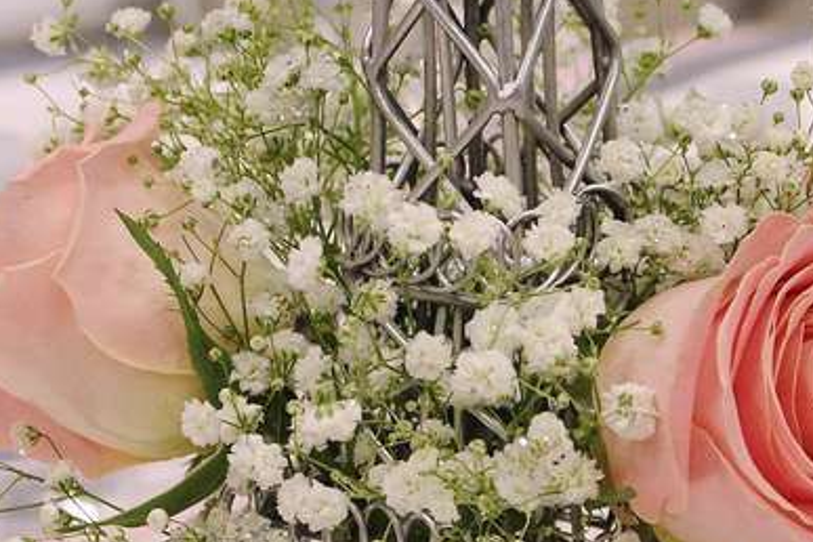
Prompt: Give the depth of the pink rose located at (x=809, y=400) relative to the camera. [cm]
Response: 71.3 centimetres.

